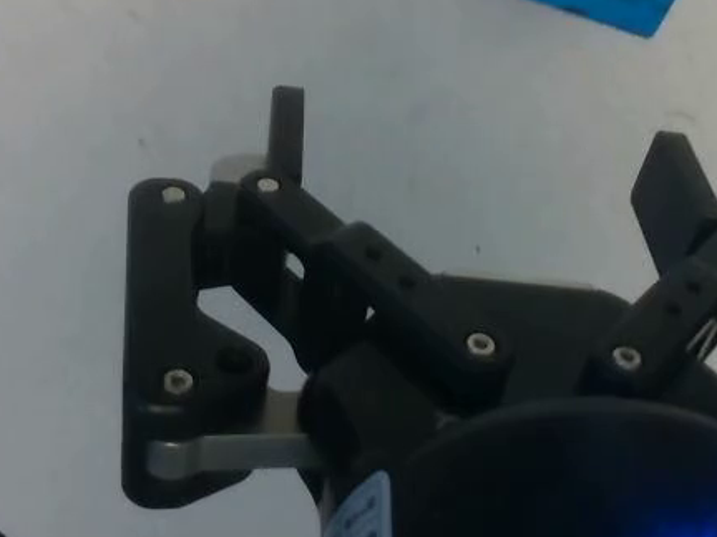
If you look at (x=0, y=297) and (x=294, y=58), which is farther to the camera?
(x=0, y=297)

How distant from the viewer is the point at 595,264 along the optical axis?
0.538 meters

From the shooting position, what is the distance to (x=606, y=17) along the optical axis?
335 millimetres

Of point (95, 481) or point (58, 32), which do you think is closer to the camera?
point (58, 32)

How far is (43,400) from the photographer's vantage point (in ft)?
2.086

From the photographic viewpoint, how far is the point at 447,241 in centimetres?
53.2

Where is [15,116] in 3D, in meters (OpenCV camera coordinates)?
(-0.166, -0.073, 0.491)

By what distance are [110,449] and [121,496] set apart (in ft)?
0.173

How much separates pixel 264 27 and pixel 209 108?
0.172 ft

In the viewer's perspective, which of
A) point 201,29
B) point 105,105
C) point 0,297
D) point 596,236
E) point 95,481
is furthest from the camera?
point 95,481

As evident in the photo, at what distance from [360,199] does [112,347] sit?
0.189 metres

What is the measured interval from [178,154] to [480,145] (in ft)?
0.490

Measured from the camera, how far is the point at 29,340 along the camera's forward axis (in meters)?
0.598

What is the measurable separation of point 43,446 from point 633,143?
1.390 feet

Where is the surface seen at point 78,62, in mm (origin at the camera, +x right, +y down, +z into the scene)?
(-129, -95, 469)

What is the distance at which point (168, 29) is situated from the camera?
1.494 feet

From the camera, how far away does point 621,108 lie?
18.62 inches

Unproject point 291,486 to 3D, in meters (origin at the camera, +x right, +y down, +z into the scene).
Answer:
(-0.046, 0.148, 0.684)

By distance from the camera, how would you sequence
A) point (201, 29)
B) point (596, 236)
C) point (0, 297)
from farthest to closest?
point (0, 297)
point (596, 236)
point (201, 29)

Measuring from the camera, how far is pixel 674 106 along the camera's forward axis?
47.1 cm

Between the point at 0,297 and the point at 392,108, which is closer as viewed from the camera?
the point at 392,108

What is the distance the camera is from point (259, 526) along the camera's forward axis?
71.9 centimetres

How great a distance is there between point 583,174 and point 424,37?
0.110 meters
